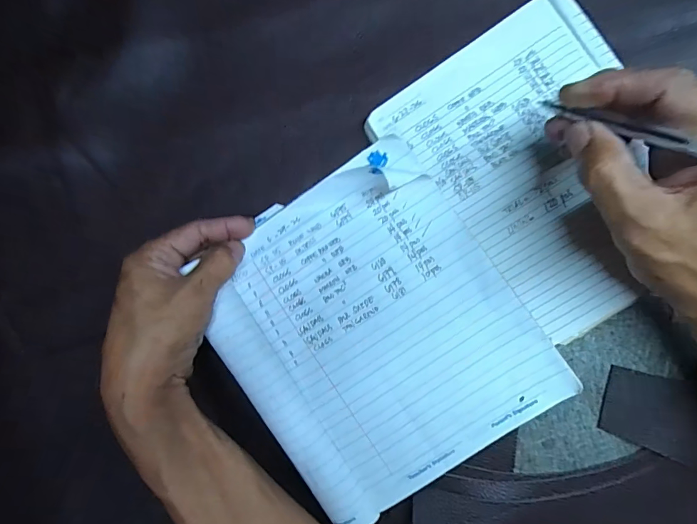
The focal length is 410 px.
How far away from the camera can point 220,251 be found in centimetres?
25.9

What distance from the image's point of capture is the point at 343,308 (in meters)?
0.28

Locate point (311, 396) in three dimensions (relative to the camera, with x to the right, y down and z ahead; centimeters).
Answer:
(-2.6, 9.2, 27.8)

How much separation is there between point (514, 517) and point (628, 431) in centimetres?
9.4

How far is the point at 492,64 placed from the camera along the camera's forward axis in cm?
28.7

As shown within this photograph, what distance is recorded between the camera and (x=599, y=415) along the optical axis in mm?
284

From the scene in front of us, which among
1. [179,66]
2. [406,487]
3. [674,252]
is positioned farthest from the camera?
[179,66]

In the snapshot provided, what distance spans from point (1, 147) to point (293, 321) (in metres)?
0.29

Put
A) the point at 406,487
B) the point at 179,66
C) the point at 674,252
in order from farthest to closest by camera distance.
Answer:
the point at 179,66 > the point at 406,487 > the point at 674,252

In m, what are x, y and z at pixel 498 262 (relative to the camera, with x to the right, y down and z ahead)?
(0.099, 0.001, 0.282)

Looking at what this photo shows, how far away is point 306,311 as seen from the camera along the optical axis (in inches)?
10.99

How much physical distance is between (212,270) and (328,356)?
96 mm

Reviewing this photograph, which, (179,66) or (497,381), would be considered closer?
(497,381)

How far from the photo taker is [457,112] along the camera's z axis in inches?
11.35

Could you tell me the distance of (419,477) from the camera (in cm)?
27.6

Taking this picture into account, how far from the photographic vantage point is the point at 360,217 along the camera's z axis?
0.28m

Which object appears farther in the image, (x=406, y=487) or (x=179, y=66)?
(x=179, y=66)

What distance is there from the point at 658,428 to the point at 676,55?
243mm

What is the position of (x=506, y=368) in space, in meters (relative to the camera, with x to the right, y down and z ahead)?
(0.104, 0.071, 0.280)

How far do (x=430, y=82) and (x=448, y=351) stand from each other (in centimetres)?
18.3

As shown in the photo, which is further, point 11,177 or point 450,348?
point 11,177

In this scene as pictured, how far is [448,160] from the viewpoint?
28.8 cm

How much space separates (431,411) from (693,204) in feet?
0.59
